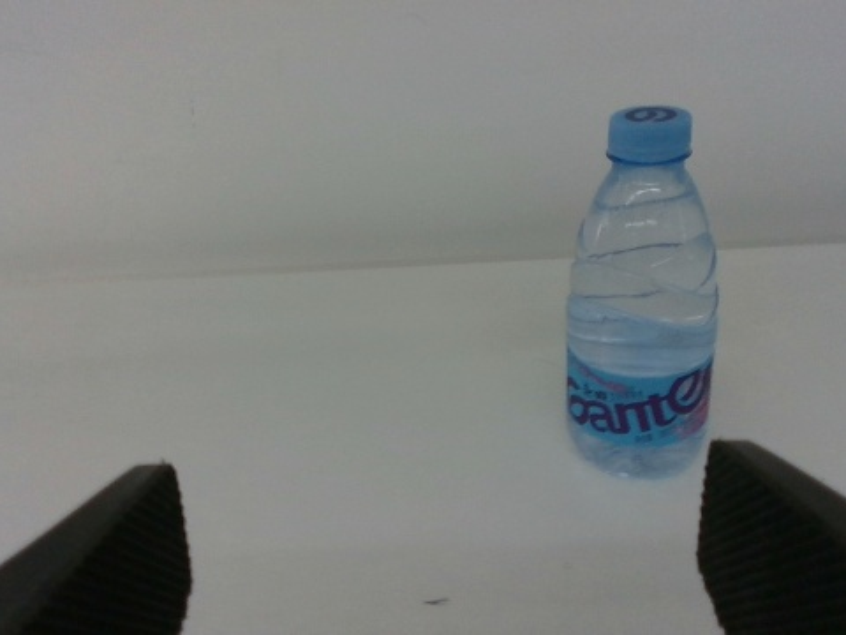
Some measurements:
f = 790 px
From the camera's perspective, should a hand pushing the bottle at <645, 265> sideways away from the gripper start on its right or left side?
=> left
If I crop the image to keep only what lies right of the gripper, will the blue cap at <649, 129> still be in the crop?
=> yes
